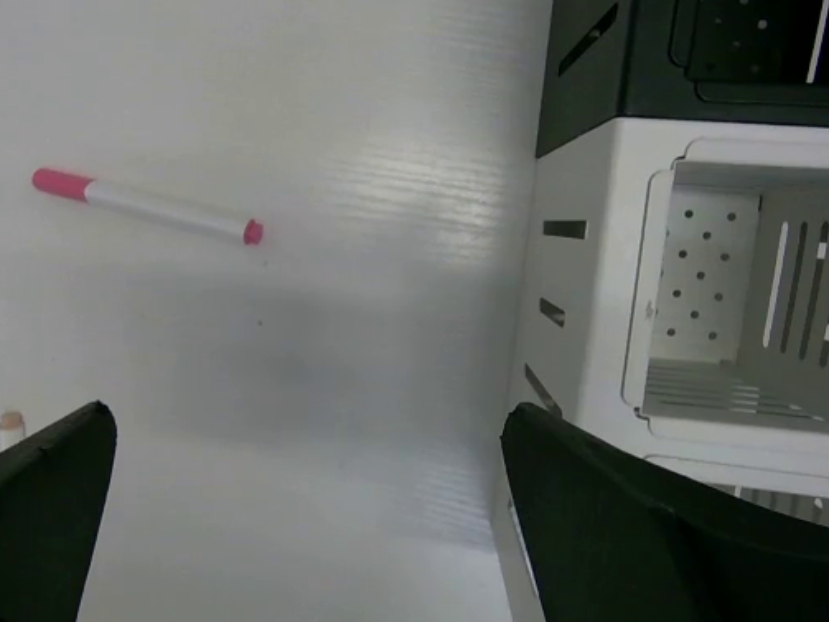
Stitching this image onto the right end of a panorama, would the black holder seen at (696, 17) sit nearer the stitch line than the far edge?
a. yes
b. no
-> b
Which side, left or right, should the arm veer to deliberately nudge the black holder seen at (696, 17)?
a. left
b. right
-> b
